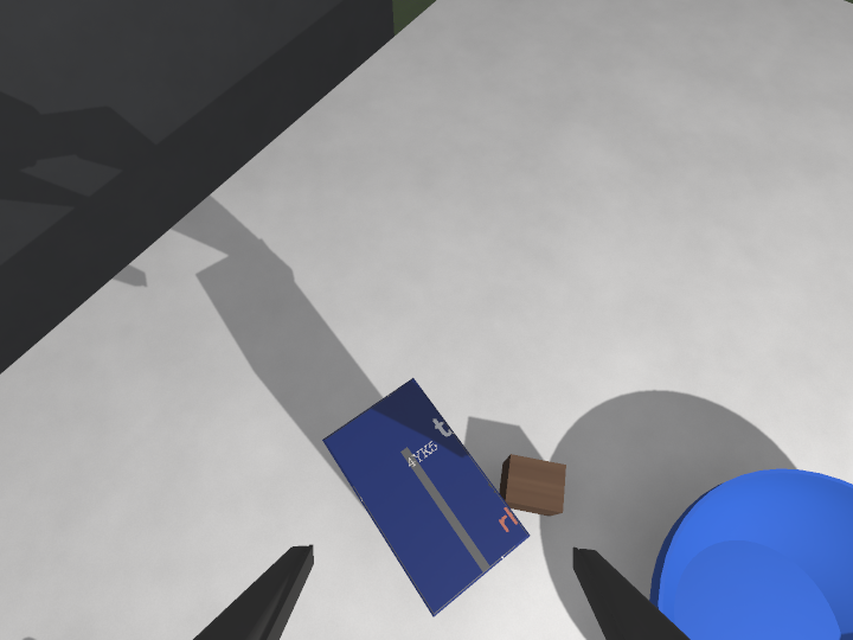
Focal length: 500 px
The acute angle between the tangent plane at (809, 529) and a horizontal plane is 53°.
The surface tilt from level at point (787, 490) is 68°.
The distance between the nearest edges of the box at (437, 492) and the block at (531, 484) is 1.6 cm.
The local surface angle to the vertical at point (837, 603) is 45°.
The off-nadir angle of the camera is 25°.
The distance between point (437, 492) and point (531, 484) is 10.4 cm.
